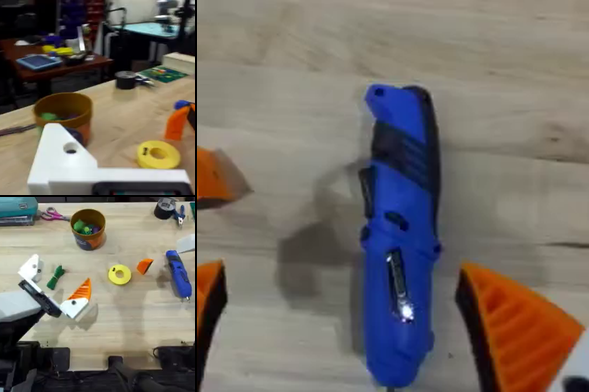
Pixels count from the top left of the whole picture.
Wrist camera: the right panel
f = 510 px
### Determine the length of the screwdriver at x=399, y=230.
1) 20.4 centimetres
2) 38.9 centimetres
1) 20.4 centimetres

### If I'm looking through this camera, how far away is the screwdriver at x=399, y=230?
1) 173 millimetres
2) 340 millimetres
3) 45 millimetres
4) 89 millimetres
2) 340 millimetres

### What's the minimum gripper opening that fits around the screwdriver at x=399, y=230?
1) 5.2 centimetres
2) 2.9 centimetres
1) 5.2 centimetres

